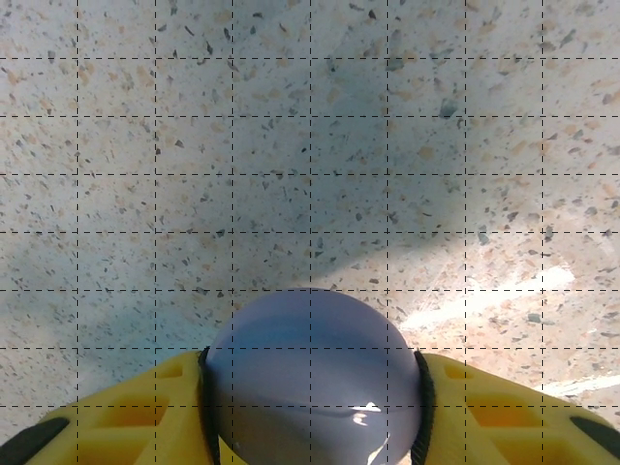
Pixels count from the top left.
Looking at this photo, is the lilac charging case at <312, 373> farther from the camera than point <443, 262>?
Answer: No
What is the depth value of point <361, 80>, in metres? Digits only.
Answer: 0.094
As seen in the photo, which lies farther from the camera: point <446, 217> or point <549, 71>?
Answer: point <446, 217>
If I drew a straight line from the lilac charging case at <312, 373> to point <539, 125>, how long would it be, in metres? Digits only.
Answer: 0.077
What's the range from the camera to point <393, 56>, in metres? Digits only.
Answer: 0.090
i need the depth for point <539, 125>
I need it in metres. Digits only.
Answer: 0.089
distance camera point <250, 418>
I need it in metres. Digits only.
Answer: 0.075
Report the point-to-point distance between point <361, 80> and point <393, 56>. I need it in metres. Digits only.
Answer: 0.009
